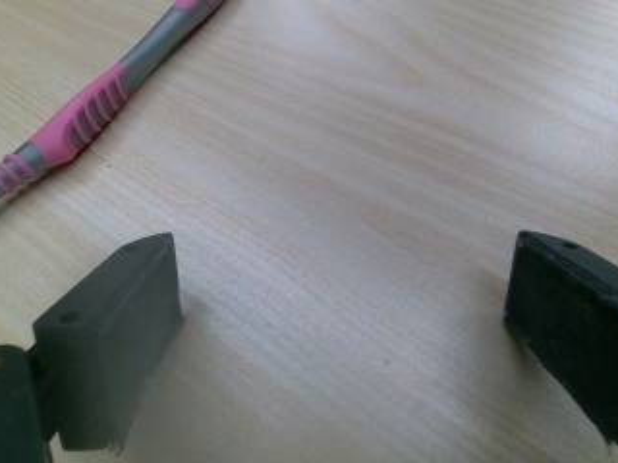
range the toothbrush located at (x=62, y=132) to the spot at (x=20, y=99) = 3.8 centimeters
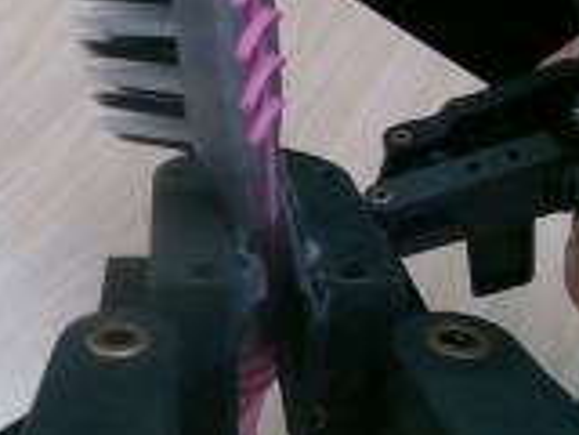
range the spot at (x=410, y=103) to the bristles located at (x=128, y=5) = 39.4 centimeters
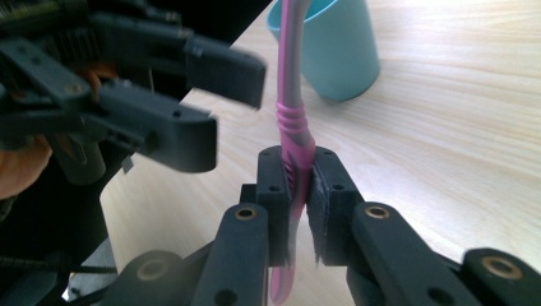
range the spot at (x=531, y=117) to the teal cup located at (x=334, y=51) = 14.7 centimeters
